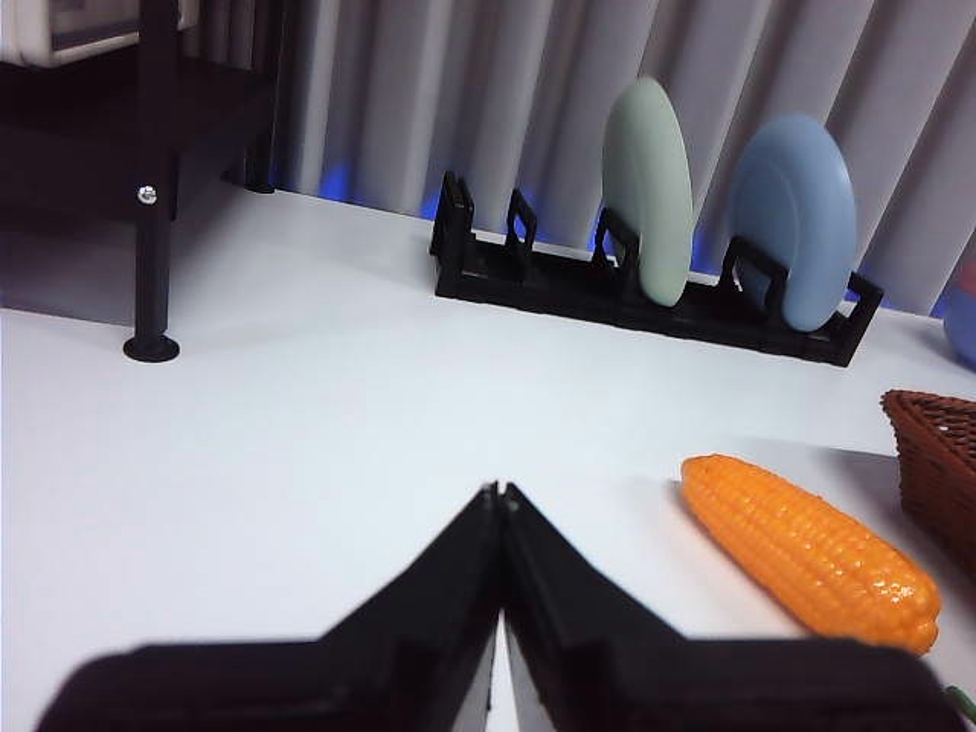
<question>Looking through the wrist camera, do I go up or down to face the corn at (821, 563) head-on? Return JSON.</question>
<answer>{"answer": "down"}</answer>
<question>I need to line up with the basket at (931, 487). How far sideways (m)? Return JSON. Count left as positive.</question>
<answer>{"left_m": -0.253}</answer>
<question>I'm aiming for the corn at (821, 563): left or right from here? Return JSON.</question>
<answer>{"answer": "right"}</answer>
